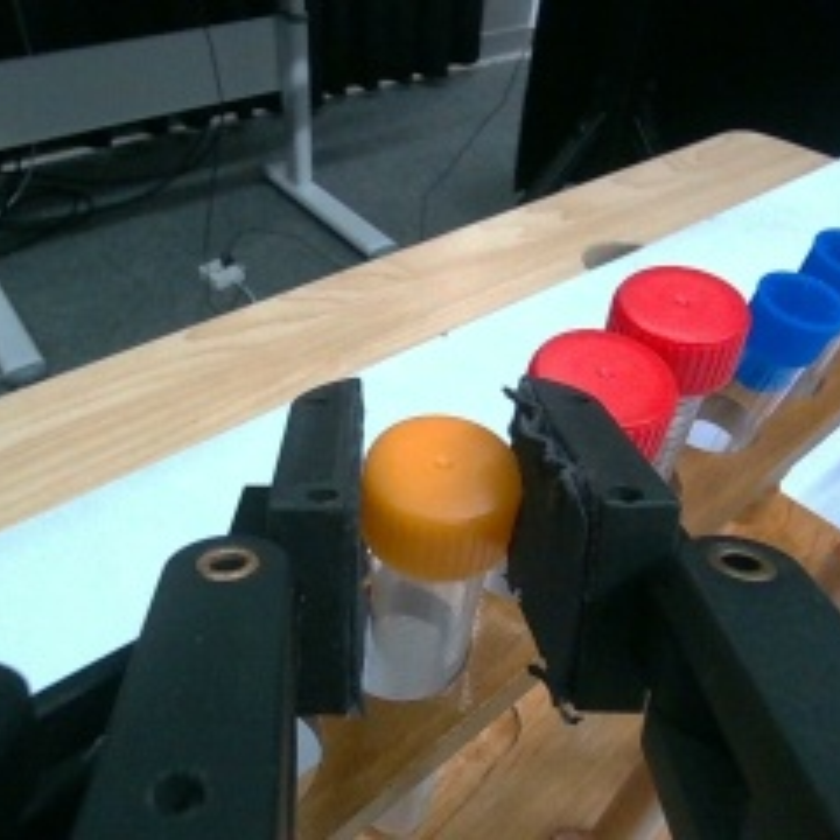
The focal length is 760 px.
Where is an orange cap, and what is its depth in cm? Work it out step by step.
Position in the image: (442, 481)
Opposite edges: (441, 418), (441, 579)
Size in pixels = 579 - 418 = 161 px
True size ≈ 2.0 cm
Depth = focal length · true size / size in pixels = 760 · 2.0 / 161 = 9.4 cm
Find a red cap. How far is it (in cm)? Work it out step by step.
Position in the image: (680, 309)
Opposite edges: (636, 278), (734, 362)
Size in pixels = √((734 - 636)² + (362 - 278)²) = 129 px
True size ≈ 2.0 cm
Depth = focal length · true size / size in pixels = 760 · 2.0 / 129 = 11.8 cm
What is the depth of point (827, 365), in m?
0.18
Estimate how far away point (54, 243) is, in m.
1.62
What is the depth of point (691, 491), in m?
0.15
